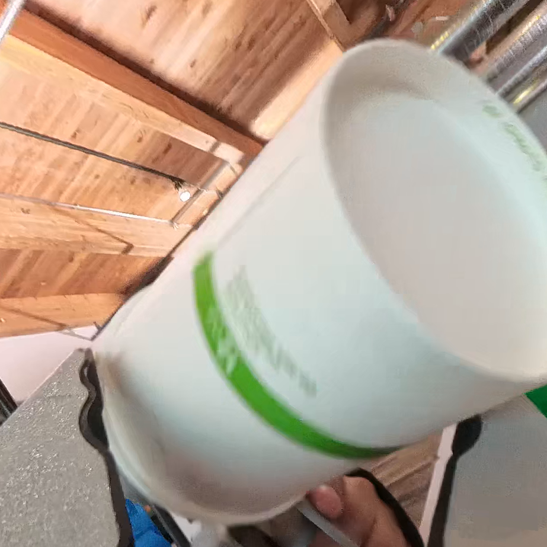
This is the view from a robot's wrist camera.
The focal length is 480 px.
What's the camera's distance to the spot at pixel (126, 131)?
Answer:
401.9cm or so.
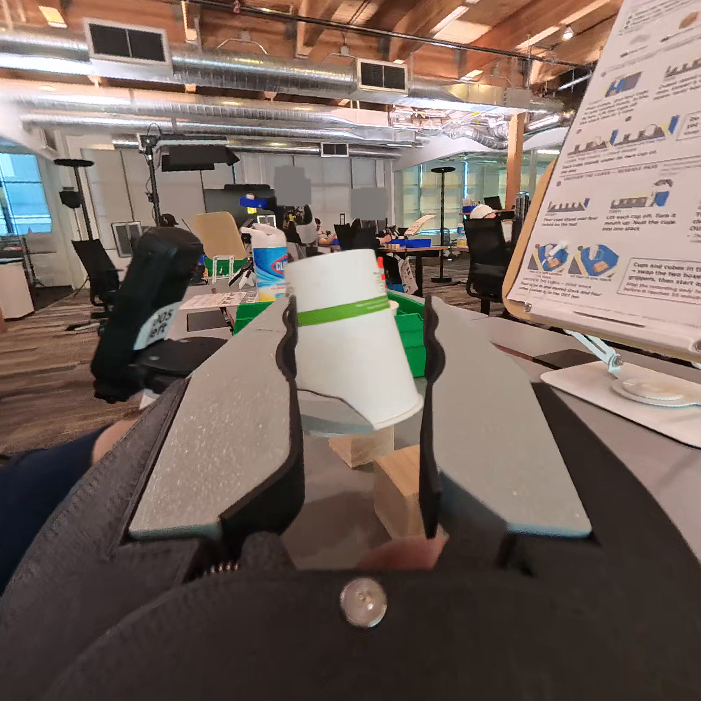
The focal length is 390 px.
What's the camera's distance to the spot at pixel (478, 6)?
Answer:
428.0cm or so.
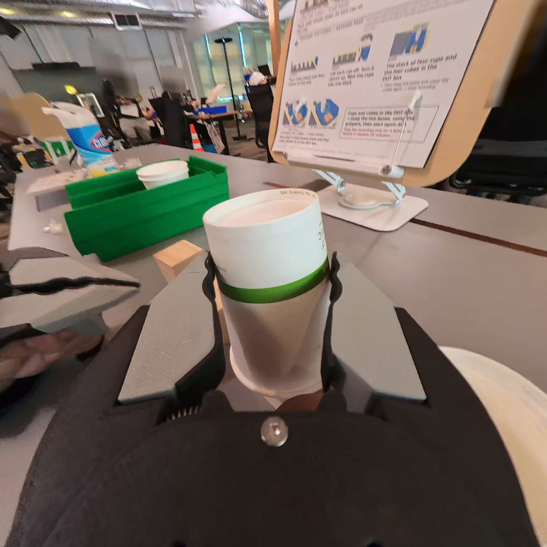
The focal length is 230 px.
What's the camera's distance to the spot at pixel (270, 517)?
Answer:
3.9cm or so.
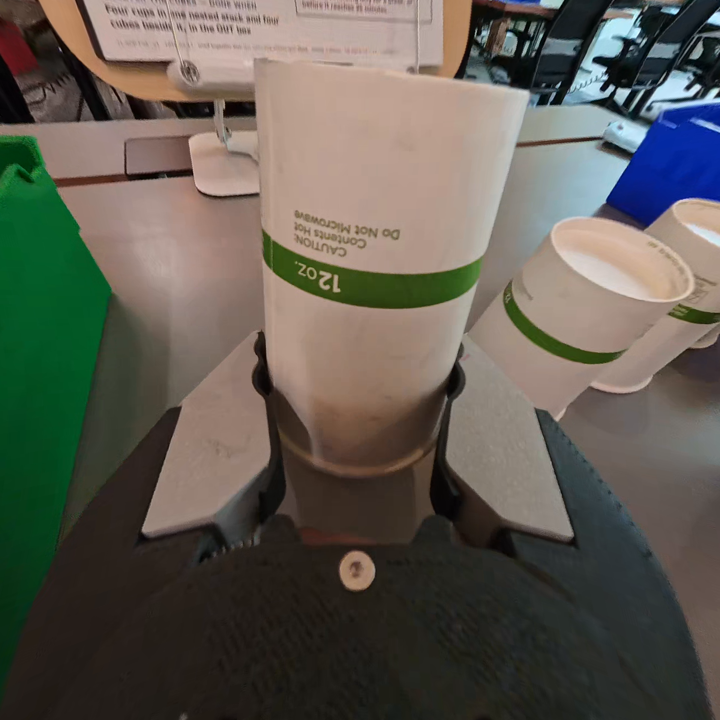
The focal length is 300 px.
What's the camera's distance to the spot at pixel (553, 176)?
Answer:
44.9cm or so.
